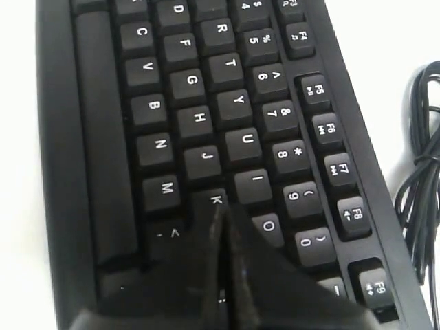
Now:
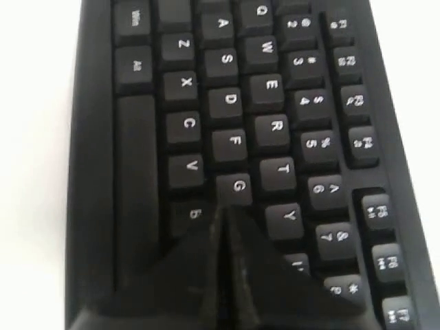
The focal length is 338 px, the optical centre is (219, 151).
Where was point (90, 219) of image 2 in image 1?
[59, 121]
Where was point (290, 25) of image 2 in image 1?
out of view
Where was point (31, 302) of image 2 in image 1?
[13, 201]
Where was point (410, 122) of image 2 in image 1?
[348, 28]
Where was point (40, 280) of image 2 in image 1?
[20, 183]
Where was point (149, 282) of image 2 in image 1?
on the gripper
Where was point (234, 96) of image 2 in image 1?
[181, 5]
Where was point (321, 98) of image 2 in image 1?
[260, 1]
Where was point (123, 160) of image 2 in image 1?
[84, 67]
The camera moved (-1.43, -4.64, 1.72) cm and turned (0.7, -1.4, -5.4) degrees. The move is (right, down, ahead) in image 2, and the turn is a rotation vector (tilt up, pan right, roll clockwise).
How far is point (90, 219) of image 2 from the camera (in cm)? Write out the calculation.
In image 1: (59, 121)
Lens distortion: small
With the camera's turn undone = (59, 121) rotated by (-0.7, 1.4, 5.4) degrees = (72, 111)
Shift in y = 111 - 219 = -108 px
Pixels from centre = 111 - 151 = -40 px
Depth = (focal length · move down - pixels from centre · move ahead) / shift = (338 · (-4.64) - (-40) · 1.72) / (-108) = (-1568.32 - (-68.8)) / (-108) = -1499.52 / (-108) = 13.9 cm
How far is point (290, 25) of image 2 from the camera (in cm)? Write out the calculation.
In image 1: out of view, so can't triangulate
Depth by eye ≈ 16.2 cm
